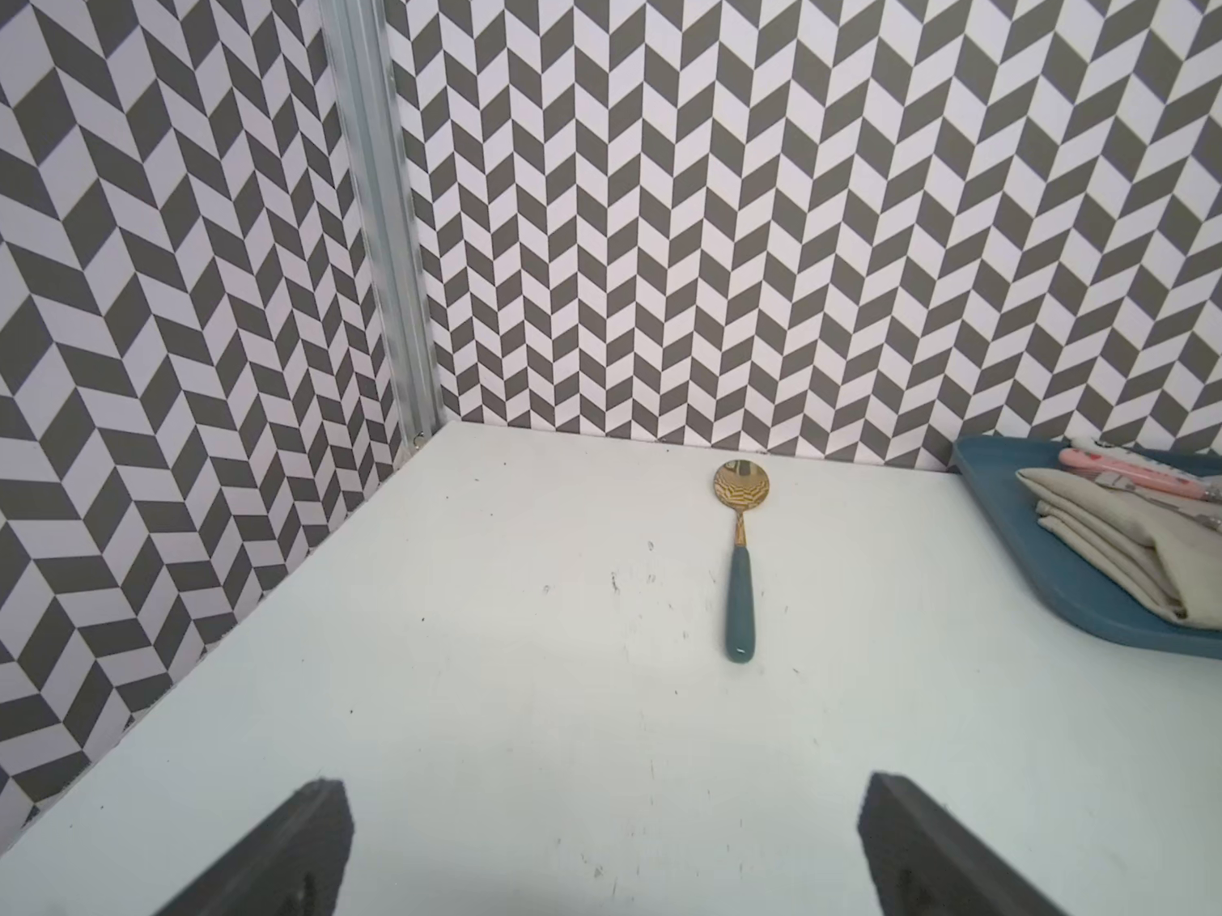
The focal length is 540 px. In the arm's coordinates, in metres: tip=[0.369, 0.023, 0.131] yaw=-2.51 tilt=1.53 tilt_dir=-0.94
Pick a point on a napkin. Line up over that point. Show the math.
Napkin: at (1133, 536)
Spot straight below the gripper: below the image
Offset right in the image ≈ 0.328 m
Offset up in the image ≈ 0.205 m
Image right, in the arm's axes = (cos(yaw), sin(yaw)) = (cos(-2.51), sin(-2.51)) = (-0.807, -0.590)
Image up, in the arm's axes = (-sin(yaw), cos(yaw)) = (0.590, -0.807)
Move = offset right × image right + offset up × image up = 0.328 × (-0.807, -0.590) + 0.205 × (0.590, -0.807) = (-0.144, -0.359) m
Target = tip + move = (0.369, 0.023) + (-0.144, -0.359) = (0.225, -0.336) m
Length of the move = √((-0.144)² + (-0.359)²) = 0.387 m
Lined up before moving (within 0.02 m)? 0.387 ≥ 0.02, so no
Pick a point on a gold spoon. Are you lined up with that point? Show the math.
Gold spoon: at (740, 572)
Spot straight below the gripper: below the image
Offset right in the image ≈ 0.099 m
Offset up in the image ≈ 0.196 m
Image right, in the arm's axes = (cos(yaw), sin(yaw)) = (cos(-2.51), sin(-2.51)) = (-0.807, -0.590)
Image up, in the arm's axes = (-sin(yaw), cos(yaw)) = (0.590, -0.807)
Move = offset right × image right + offset up × image up = 0.099 × (-0.807, -0.590) + 0.196 × (0.590, -0.807) = (0.036, -0.217) m
Target = tip + move = (0.369, 0.023) + (0.036, -0.217) = (0.405, -0.194) m
Length of the move = √(0.036² + (-0.217)²) = 0.220 m
Lined up (within 0.02 m)? 0.220 ≥ 0.02, so no
